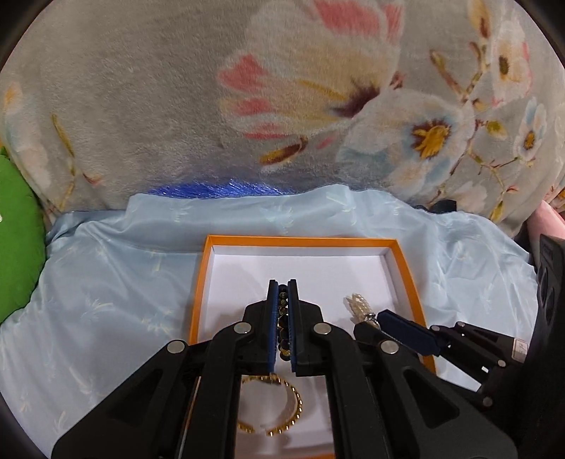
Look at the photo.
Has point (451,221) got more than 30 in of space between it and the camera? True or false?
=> false
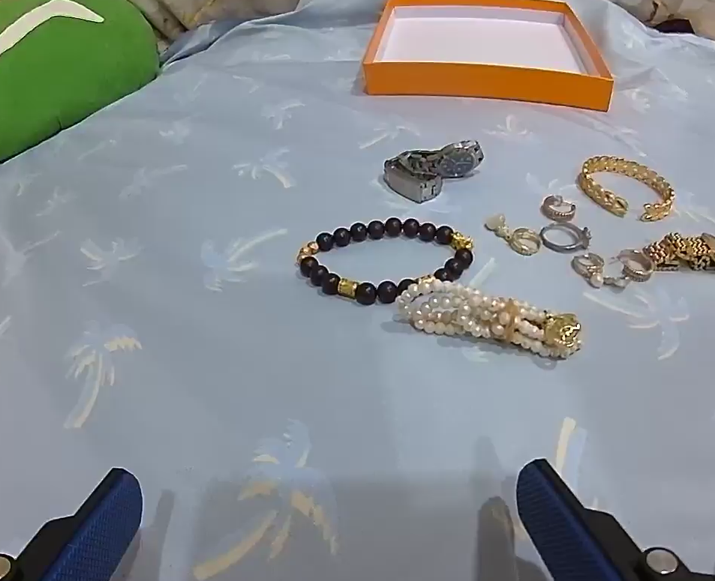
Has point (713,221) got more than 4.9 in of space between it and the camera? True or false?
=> true
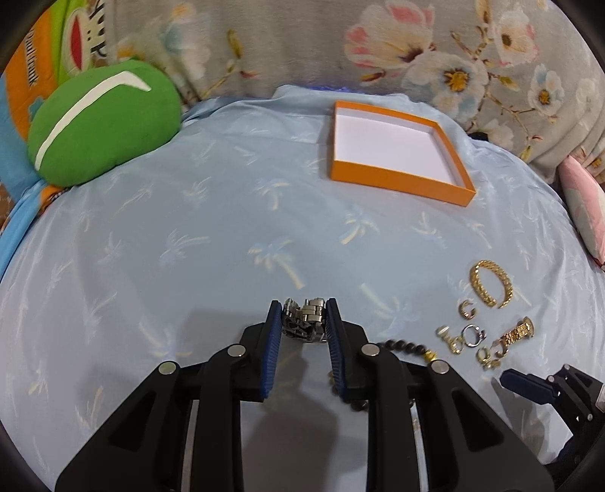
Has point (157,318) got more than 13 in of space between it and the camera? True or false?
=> false
